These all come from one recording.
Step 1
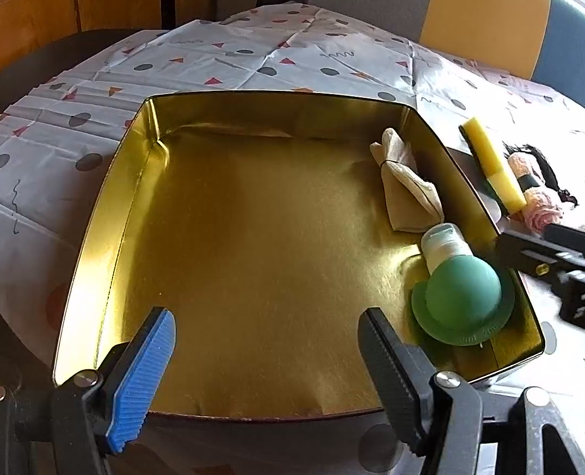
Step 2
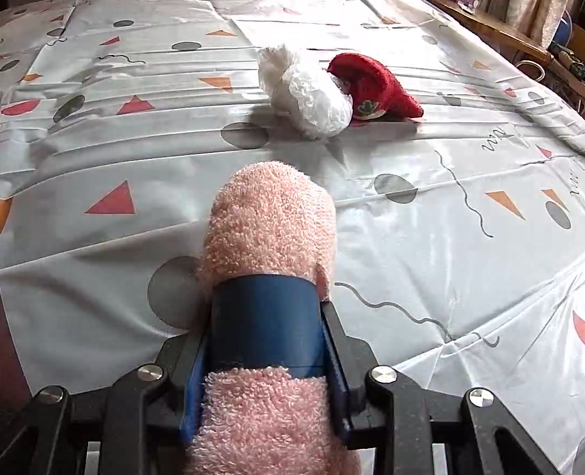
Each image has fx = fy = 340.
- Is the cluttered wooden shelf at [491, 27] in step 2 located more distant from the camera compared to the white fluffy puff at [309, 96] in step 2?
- Yes
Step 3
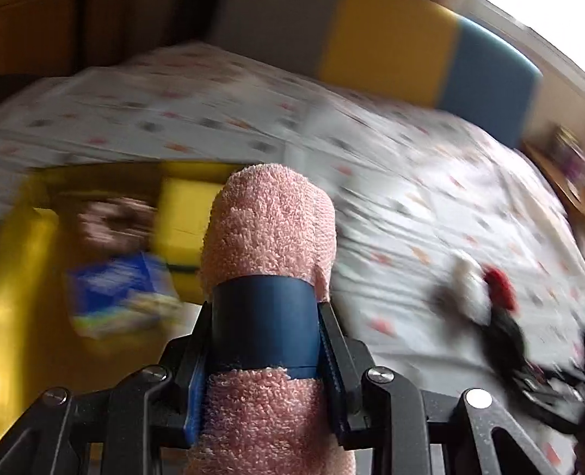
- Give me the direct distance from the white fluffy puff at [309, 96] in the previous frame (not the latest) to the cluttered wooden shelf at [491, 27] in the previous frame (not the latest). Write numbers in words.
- Ninety-eight centimetres
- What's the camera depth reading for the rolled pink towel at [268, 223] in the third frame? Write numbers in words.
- Eleven centimetres
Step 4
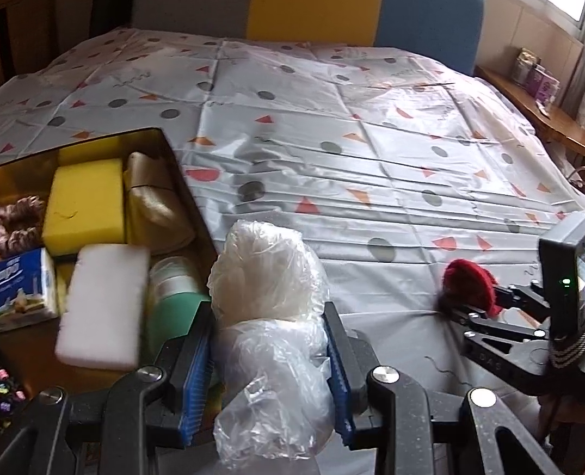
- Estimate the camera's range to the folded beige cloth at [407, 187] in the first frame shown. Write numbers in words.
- Twenty-six centimetres
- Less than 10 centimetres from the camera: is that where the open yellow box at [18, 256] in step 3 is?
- No
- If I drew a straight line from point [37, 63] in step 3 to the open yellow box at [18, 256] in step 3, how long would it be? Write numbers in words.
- Ninety-three centimetres
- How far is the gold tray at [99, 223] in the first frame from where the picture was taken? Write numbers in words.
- Nineteen centimetres
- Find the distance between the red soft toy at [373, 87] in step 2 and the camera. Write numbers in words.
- Twenty-one centimetres
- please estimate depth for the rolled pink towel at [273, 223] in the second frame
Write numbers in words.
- Eleven centimetres
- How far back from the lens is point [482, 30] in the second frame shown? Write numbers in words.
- Seventy-two centimetres
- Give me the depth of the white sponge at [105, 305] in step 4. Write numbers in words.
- Twenty centimetres
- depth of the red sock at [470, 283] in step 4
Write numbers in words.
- Twenty-seven centimetres
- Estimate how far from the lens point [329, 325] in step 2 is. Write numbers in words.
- Ten centimetres
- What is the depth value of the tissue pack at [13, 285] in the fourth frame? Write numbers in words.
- Eighteen centimetres
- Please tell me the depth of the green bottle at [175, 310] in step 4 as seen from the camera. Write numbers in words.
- Nineteen centimetres
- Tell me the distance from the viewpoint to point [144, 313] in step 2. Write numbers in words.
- Twelve centimetres
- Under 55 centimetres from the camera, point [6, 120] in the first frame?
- Yes
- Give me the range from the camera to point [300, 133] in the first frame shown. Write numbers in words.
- Thirty-three centimetres
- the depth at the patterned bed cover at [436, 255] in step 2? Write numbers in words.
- Seventeen centimetres
